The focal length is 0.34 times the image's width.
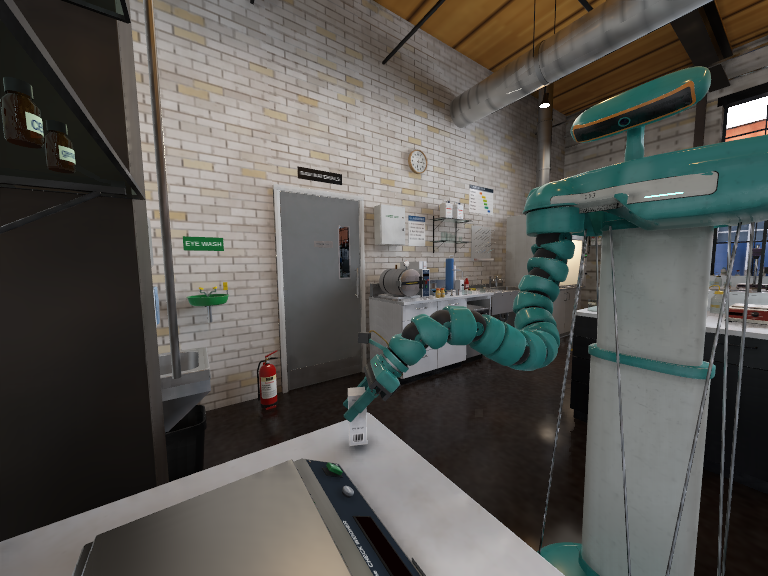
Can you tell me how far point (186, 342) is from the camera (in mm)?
2457

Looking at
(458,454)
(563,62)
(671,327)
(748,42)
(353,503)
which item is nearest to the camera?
(353,503)

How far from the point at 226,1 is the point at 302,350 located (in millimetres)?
3249

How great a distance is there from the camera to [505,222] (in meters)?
4.93

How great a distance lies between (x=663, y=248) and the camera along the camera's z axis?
31.46 inches

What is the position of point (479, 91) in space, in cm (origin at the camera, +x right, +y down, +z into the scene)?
(121.8, -250.6, 360.4)

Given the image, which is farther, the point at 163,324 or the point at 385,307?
the point at 385,307

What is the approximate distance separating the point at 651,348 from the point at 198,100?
3338 millimetres

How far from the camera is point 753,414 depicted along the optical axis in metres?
1.56

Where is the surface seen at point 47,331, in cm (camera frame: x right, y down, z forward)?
(-59.5, 7.7, 49.9)

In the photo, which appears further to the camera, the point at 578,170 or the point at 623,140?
the point at 578,170

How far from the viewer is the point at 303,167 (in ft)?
9.58

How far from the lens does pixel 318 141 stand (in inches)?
117.88

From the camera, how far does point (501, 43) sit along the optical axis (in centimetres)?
390.6

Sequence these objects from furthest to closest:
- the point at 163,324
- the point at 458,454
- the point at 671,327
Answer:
the point at 163,324 > the point at 458,454 > the point at 671,327

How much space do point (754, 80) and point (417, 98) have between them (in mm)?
4739

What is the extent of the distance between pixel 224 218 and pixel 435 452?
2598 millimetres

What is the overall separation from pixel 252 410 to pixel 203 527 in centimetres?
256.7

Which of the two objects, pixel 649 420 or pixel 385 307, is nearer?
pixel 649 420

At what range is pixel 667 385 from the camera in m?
0.81

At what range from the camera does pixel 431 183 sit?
3919mm

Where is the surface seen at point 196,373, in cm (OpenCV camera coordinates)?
(-79.4, 36.2, 119.7)

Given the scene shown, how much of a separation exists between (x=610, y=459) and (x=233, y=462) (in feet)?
3.70
